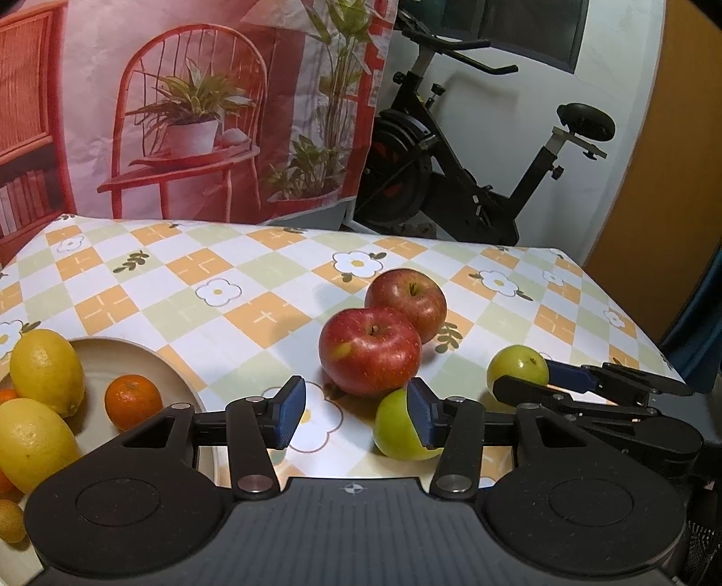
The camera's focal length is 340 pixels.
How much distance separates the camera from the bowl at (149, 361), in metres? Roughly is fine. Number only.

0.19

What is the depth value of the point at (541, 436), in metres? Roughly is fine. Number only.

0.08

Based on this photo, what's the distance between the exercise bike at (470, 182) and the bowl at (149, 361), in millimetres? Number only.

981

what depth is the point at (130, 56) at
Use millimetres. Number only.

416

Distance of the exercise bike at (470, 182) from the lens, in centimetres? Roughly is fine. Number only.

94

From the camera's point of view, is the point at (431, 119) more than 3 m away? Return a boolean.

false

